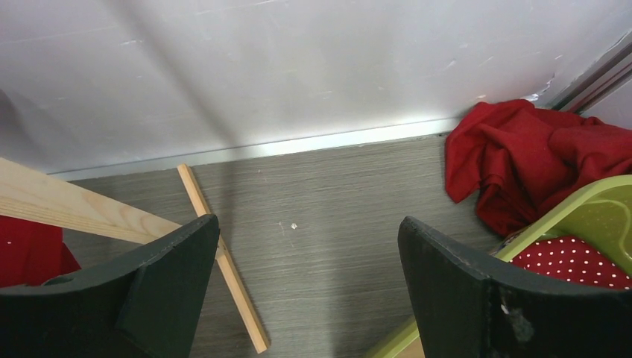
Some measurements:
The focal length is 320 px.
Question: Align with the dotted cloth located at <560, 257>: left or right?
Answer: right

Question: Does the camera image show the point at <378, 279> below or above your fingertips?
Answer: below

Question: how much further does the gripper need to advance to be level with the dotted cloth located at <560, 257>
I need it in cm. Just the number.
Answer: 7.9

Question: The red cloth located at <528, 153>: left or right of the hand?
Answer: right

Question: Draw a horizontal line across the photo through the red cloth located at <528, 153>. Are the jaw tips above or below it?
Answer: below

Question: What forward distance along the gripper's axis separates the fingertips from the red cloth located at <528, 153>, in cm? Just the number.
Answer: 18.6

